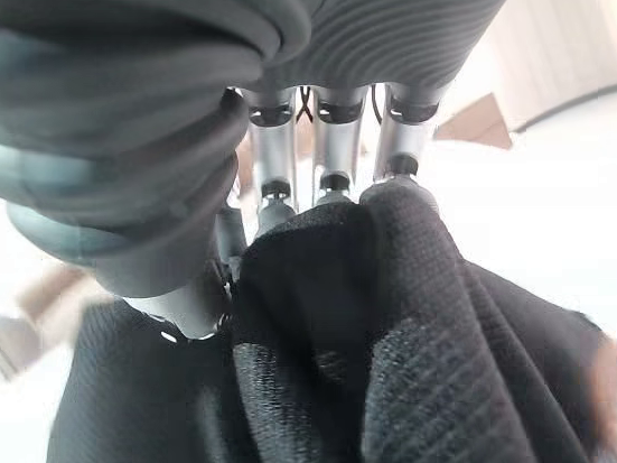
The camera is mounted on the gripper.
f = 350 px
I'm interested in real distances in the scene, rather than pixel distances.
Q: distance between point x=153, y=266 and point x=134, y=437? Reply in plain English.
Going straight from point x=153, y=266 to point x=134, y=437 covers 2 in.
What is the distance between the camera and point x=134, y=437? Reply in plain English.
The camera sees point x=134, y=437 at a depth of 3 in.
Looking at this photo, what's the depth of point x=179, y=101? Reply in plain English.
The range from the camera to point x=179, y=101 is 2 in.
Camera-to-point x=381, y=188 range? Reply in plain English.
The distance between the lens and point x=381, y=188 is 4 in.
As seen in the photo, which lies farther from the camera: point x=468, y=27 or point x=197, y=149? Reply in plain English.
Between point x=468, y=27 and point x=197, y=149, the object deeper in the scene is point x=468, y=27.
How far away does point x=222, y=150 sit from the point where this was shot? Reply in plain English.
Point x=222, y=150 is at a depth of 3 in.
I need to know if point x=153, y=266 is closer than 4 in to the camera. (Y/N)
Y
